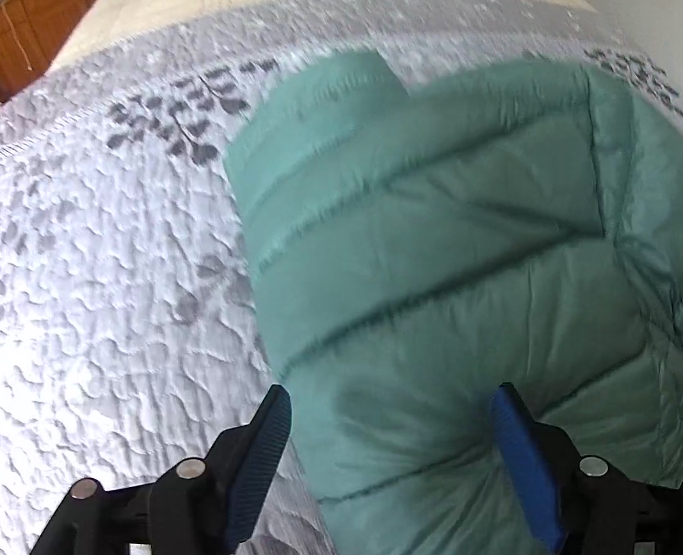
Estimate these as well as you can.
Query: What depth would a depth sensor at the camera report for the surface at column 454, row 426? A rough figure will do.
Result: Its depth is about 5 inches.
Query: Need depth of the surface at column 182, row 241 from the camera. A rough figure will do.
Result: 10 inches from the camera.
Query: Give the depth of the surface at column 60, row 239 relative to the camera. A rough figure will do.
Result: Around 10 inches.
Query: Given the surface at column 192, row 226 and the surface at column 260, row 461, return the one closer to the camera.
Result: The surface at column 260, row 461 is nearer.
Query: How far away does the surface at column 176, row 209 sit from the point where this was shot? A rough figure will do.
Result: That's 10 inches.
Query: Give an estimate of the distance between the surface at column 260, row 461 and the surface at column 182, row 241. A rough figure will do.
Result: My estimate is 8 inches.
